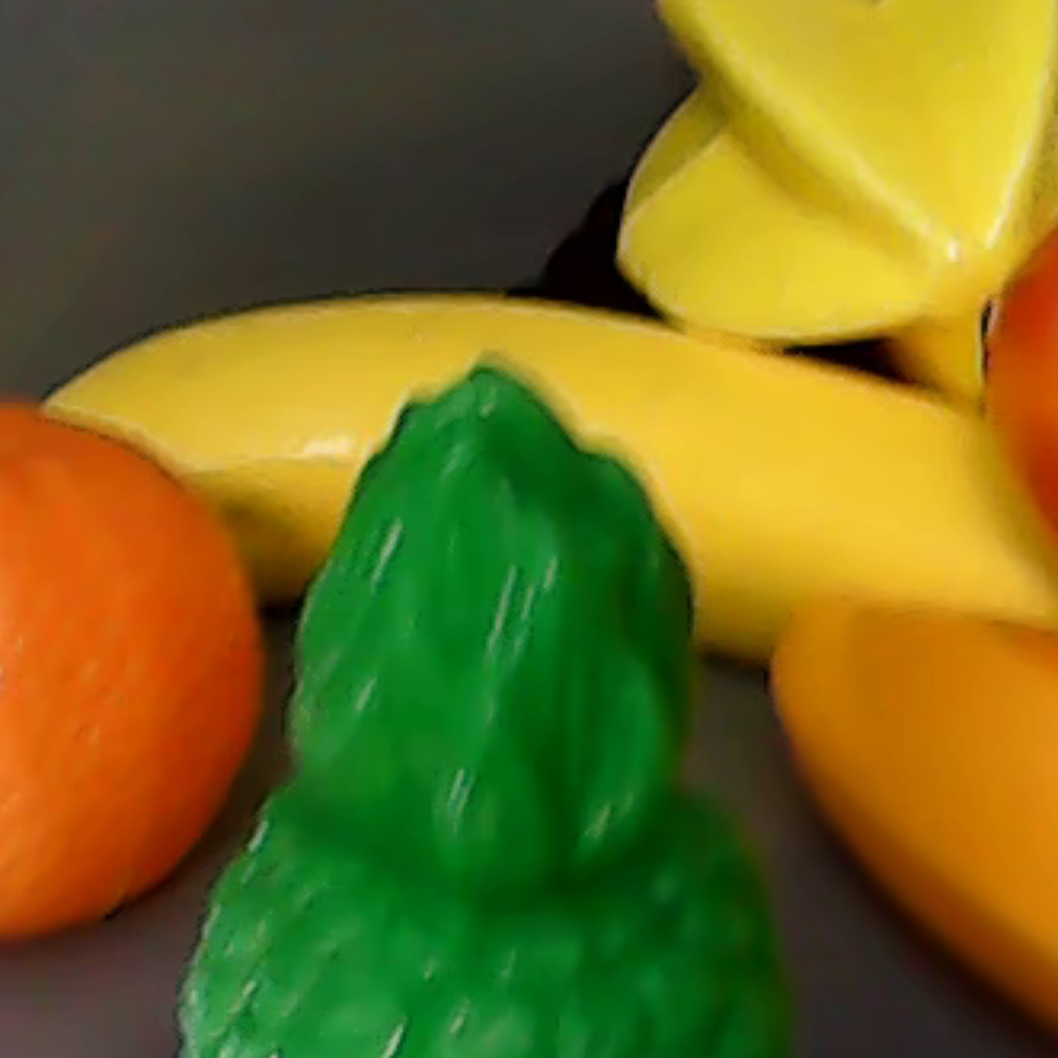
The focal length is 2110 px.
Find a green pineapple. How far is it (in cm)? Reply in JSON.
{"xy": [487, 1021], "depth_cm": 12.0}
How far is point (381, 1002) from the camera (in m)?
0.121
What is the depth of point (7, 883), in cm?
18.2
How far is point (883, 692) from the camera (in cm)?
19.2
